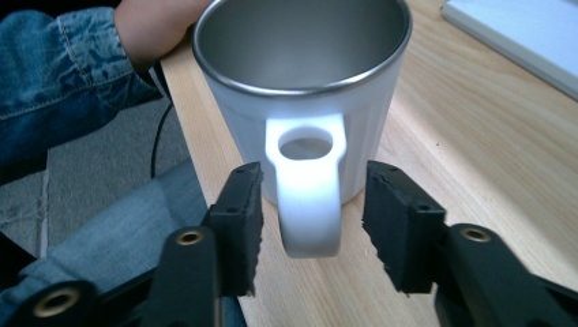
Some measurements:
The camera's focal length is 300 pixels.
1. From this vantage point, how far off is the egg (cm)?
no egg in view
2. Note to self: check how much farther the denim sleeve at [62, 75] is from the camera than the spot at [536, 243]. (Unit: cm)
10
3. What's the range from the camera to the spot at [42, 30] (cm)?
25
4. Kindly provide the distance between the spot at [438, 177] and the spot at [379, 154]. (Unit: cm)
4
